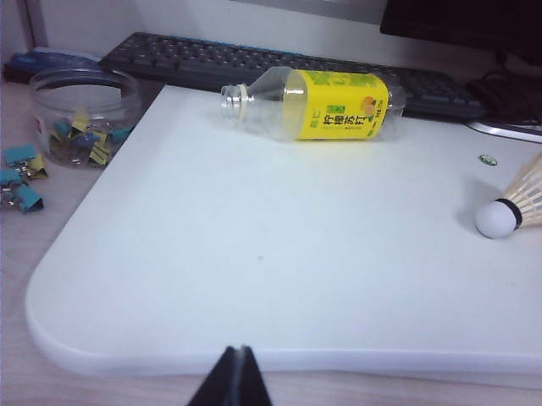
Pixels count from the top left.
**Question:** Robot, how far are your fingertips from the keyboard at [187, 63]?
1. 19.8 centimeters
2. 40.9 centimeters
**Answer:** 2. 40.9 centimeters

